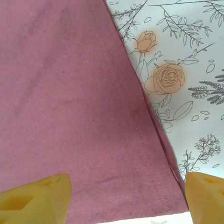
The stitched hem located at (x=145, y=139) sits 6.1 in from the camera.
Compared with the jaws, the stitched hem located at (x=145, y=139) is off to the right.
